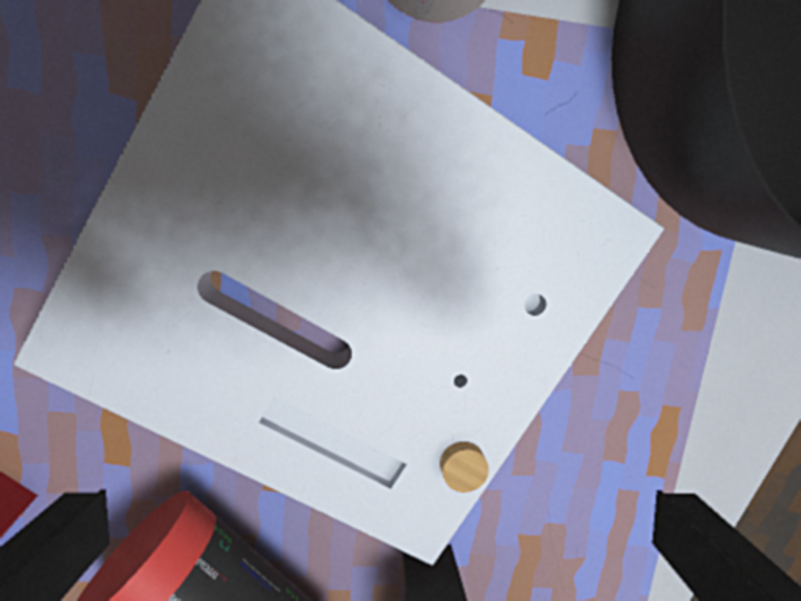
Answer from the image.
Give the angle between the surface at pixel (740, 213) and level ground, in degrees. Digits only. 88
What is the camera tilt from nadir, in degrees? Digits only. 14
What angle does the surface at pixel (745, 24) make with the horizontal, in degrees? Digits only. 0
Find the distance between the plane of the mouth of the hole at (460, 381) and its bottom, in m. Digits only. 0.011
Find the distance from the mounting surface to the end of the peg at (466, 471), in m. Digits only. 0.008
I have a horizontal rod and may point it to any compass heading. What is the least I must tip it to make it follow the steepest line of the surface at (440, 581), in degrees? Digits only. 90
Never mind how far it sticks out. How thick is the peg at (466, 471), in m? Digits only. 0.019
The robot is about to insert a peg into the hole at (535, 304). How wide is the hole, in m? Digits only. 0.009
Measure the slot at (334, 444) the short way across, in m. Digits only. 0.013
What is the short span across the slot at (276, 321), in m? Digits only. 0.013
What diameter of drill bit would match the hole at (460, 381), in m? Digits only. 0.006
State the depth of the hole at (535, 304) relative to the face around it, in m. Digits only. 0.008
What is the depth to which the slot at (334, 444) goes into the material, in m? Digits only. 0.006
